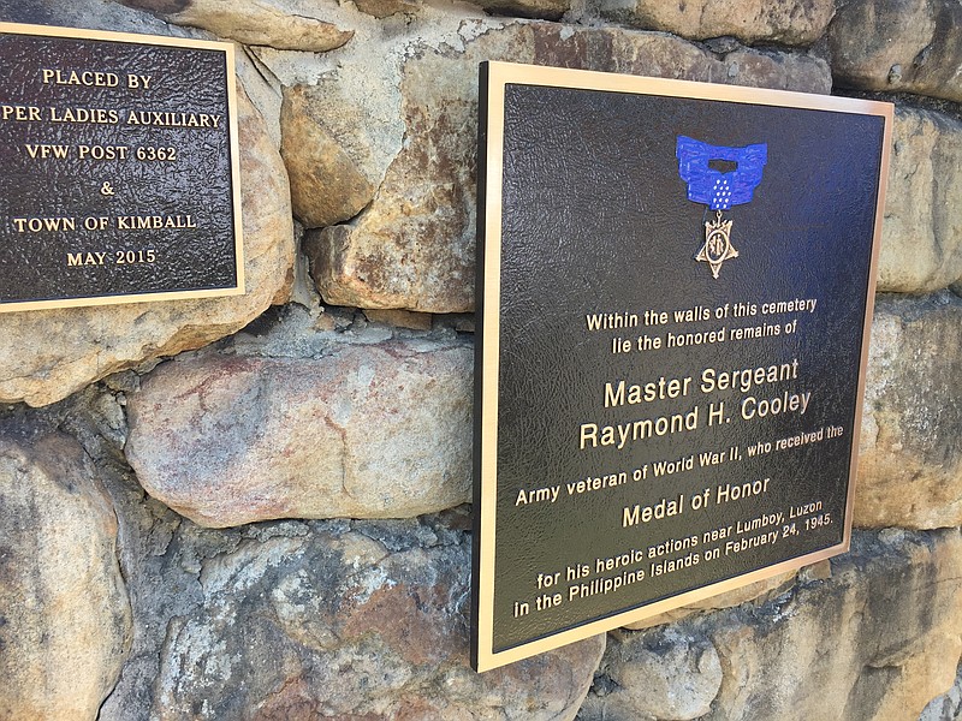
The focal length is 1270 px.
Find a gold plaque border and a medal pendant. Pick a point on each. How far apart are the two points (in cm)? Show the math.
Gold plaque border: pixel (491, 335), depth ≈ 122.5 cm
Medal pendant: pixel (717, 244), depth ≈ 134.4 cm
Difference in the image plane ≈ 25.9 cm
Depth difference = 134.4 - 122.5 = 11.9 cm
Total distance = sqrt(difference in the image plane^2 + depth difference^2) = sqrt(25.9^2 + 11.9^2) = 28.5 cm
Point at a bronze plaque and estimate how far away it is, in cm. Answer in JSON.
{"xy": [665, 341], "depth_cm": 133.0}
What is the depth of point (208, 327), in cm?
121.4
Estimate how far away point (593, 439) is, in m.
1.306
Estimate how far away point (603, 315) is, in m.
1.287
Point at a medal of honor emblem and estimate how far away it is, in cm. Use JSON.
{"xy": [719, 189], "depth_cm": 133.4}
